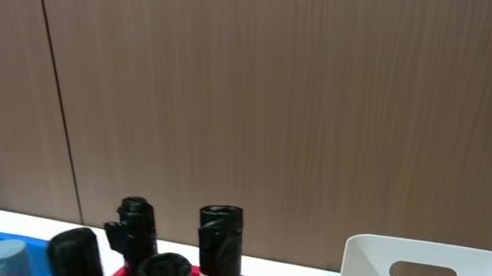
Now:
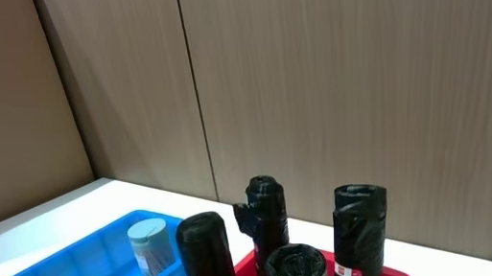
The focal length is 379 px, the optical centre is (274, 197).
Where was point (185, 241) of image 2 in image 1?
[57, 255]
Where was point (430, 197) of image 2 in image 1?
[281, 219]
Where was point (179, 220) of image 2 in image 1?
[41, 241]
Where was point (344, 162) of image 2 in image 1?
[210, 187]
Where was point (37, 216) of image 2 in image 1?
out of view
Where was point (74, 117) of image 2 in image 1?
out of view
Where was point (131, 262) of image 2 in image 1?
out of view
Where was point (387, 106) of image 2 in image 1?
[247, 141]
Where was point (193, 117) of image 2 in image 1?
[57, 137]
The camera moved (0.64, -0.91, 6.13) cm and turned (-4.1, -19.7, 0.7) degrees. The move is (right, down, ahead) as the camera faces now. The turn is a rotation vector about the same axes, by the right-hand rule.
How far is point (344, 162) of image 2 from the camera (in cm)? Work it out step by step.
Match in image 1: (210, 187)
Lens distortion: small
Corrected for the turn = (210, 187) rotated by (4.1, 19.7, -0.7) degrees = (341, 159)
Parallax in x = 341 - 344 = -3 px, too small to triangulate
Depth by eye ≈ 54.3 cm
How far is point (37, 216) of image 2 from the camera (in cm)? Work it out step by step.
Match in image 1: out of view, so can't triangulate
Depth by eye ≈ 77.2 cm
